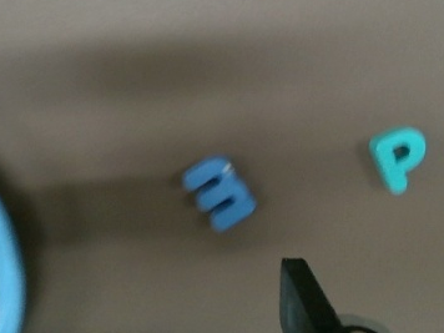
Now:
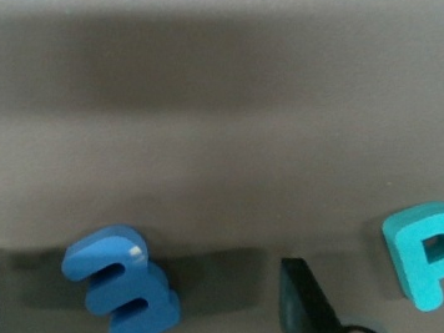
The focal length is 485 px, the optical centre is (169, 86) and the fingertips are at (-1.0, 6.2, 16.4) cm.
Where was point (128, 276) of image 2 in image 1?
[222, 185]
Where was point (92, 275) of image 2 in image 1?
[201, 186]
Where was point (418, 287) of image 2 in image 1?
[391, 178]
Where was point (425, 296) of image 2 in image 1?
[396, 183]
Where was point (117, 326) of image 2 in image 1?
[216, 217]
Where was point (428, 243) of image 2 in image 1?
[396, 151]
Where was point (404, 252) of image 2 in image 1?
[382, 157]
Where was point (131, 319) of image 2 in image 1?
[224, 212]
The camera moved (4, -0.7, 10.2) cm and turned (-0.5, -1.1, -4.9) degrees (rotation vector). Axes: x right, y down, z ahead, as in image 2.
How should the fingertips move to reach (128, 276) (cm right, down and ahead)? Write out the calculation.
Same point in image 1: (222, 185)
Lens distortion: small
With the camera's turn undone = (222, 185) rotated by (0.5, 1.1, 4.9) degrees = (223, 185)
Disparity in x = 223 - 128 = 95 px
Pixels from centre = 223 - 169 = 54 px
Depth = (focal length × move right - pixels from centre × move ahead) / disparity = (485 × 4 - 54 × 10.2) / 95 = (1940 - 550.8) / 95 = 1389.2 / 95 = 14.6 cm
Right of the camera = (x - centre x) × depth / focal length = (128 - 169) × 14.6 / 485 = -1.2 cm
Down from the camera = (y - centre y) × depth / focal length = (276 - 86) × 14.6 / 485 = 5.7 cm
Offset = (right, down, depth) - fingertips = (-1.2, 5.7, 14.6) - (-1.0, 6.2, 16.4) = (-0.2, -0.5, -1.8) cm
Between the fingers? yes
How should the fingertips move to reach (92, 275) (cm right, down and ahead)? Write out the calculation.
Same point in image 1: (201, 186)
Lens distortion: small
With the camera's turn undone = (201, 186) rotated by (0.5, 1.1, 4.9) degrees = (202, 184)
Disparity in x = 202 - 92 = 110 px
Pixels from centre = 202 - 169 = 33 px
Depth = (focal length × move right - pixels from centre × move ahead) / disparity = (485 × 4 - 33 × 10.2) / 110 = (1940 - 336.6) / 110 = 1603.4 / 110 = 14.6 cm
Right of the camera = (x - centre x) × depth / focal length = (92 - 169) × 14.6 / 485 = -2.3 cm
Down from the camera = (y - centre y) × depth / focal length = (275 - 86) × 14.6 / 485 = 5.7 cm
Offset = (right, down, depth) - fingertips = (-2.3, 5.7, 14.6) - (-1.0, 6.2, 16.4) = (-1.3, -0.5, -1.8) cm
Between the fingers? yes
